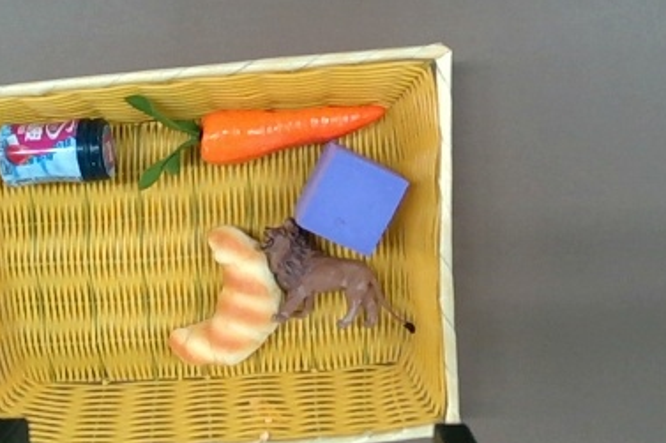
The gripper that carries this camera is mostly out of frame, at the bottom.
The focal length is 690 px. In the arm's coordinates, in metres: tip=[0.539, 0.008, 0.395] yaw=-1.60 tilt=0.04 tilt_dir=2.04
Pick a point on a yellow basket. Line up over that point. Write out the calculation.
Yellow basket: at (64, 283)
Spot straight below the gripper: (280, 199)
Gap right in the image ≈ -0.181 m
Gap up in the image ≈ -0.069 m
Image right, in the arm's axes = (cos(yaw), sin(yaw)) = (cos(-1.60), sin(-1.60)) = (-0.029, -1.000)
Image up, in the arm's axes = (-sin(yaw), cos(yaw)) = (1.000, -0.029)
Move = gap right × image right + gap up × image up = -0.181 × (-0.029, -1.000) + (-0.069) × (1.000, -0.029) = (-0.064, 0.183) m
Goal = tip + move = (0.539, 0.008) + (-0.064, 0.183) = (0.475, 0.191) m
Distance to move = √((-0.064)² + 0.183²) = 0.194 m
Lined up before moving (within 0.02 m)? 0.194 ≥ 0.02, so no
